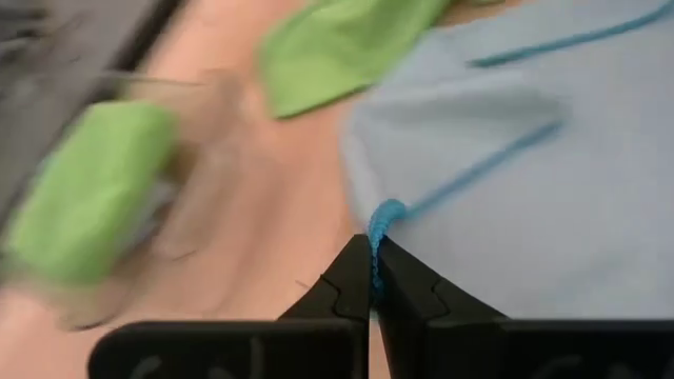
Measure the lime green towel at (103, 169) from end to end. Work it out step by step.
Physical span ≈ 15.4 cm
Endpoints: (41, 279), (143, 102)
Span in pixels = sqrt((143 - 41)^2 + (279 - 102)^2) = 204 px
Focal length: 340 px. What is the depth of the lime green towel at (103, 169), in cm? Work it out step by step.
Depth = focal length * physical span / span in pixels = 340 * 15.4 / 204 = 25.7 cm
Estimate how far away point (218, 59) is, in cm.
38.3
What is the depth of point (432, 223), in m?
0.25
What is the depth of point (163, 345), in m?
0.04
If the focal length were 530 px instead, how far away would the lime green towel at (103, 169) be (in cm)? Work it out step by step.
Depth = focal length * physical span / span in pixels = 530 * 15.4 / 204 = 40.0 cm
